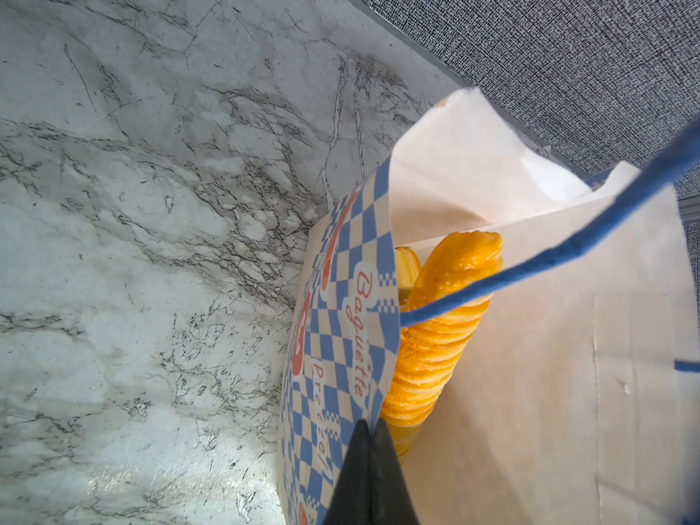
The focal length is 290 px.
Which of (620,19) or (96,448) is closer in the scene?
(96,448)

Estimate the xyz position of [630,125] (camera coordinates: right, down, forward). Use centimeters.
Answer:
(49.5, -22.6, 49.6)

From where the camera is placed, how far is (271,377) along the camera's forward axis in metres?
0.322

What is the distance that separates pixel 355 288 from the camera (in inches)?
3.95

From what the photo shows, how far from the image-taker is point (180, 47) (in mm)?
316

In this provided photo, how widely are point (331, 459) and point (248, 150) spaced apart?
1.014 feet

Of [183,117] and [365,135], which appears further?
[365,135]

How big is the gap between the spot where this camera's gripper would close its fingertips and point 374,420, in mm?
12

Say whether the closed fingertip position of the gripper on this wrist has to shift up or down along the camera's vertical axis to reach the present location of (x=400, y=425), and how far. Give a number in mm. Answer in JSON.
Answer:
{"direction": "down", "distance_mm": 42}

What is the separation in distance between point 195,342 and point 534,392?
0.302m

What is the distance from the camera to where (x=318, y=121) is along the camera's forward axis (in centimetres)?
37.1

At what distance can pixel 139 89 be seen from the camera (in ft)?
0.980

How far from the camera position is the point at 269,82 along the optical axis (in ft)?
1.151

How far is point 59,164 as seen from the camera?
0.271 m

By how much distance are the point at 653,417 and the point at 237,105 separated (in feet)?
1.367

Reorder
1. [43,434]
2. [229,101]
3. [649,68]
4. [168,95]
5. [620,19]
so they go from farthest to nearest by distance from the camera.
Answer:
[649,68]
[620,19]
[229,101]
[168,95]
[43,434]

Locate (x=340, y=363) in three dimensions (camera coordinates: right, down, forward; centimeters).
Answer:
(-0.3, 3.5, 10.8)

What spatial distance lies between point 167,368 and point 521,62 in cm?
61.0

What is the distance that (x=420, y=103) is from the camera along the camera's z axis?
1.449 feet

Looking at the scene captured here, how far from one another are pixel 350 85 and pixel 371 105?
0.036 meters

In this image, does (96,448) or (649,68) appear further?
(649,68)

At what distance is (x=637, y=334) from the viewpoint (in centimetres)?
15.8

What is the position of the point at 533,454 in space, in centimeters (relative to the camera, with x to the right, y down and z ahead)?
(12.7, 12.5, 19.5)

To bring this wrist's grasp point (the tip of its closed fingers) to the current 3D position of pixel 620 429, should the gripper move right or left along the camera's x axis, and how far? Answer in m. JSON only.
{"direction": "right", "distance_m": 0.149}

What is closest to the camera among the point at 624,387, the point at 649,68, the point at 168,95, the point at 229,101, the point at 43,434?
the point at 624,387

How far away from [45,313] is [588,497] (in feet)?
1.365

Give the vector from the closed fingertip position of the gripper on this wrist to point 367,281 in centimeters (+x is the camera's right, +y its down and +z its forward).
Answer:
(0.2, -4.7, 0.1)
